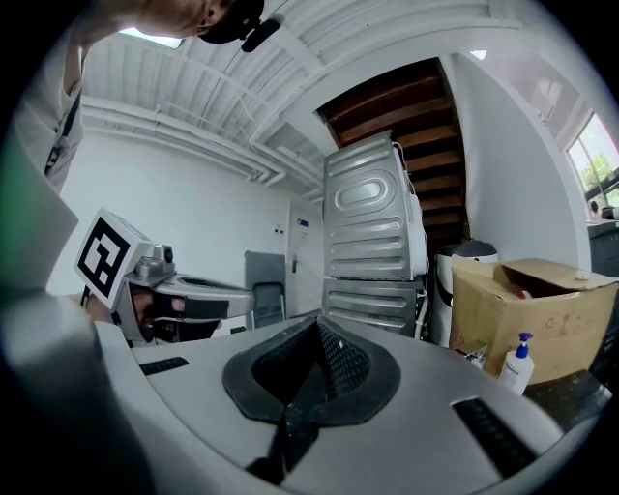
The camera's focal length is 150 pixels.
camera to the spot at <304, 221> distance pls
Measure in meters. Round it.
2.87 m
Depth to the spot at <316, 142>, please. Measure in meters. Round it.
1.51 m
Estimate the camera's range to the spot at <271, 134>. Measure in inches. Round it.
55 in
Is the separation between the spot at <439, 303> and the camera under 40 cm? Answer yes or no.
No
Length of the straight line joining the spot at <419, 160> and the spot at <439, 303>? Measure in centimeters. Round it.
142 cm
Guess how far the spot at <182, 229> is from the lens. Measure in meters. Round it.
1.31 m
